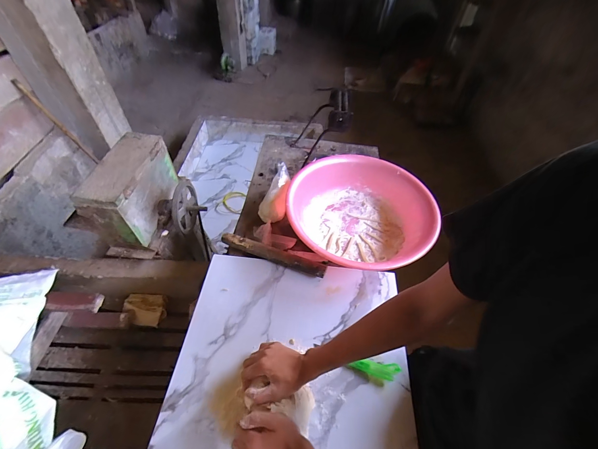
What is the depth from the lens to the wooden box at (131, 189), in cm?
93.8
